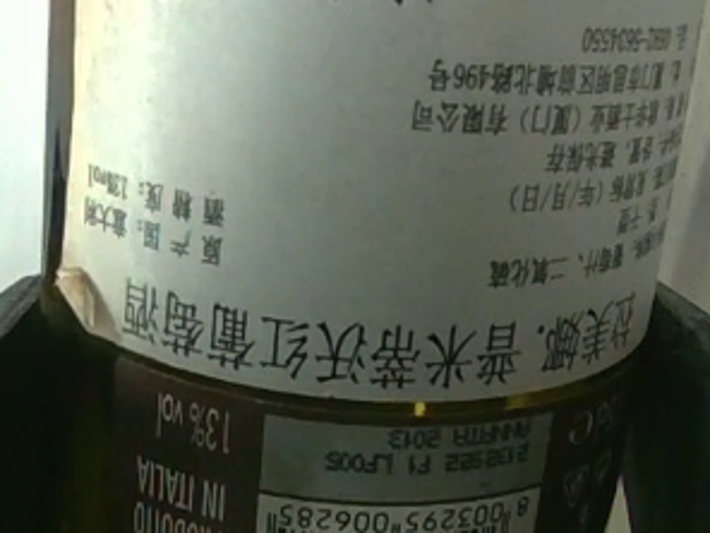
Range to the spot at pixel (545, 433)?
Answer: Approximately 0.106 metres
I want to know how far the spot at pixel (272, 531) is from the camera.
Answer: Approximately 0.102 metres
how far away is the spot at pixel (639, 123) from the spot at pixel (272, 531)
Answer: Approximately 0.053 metres
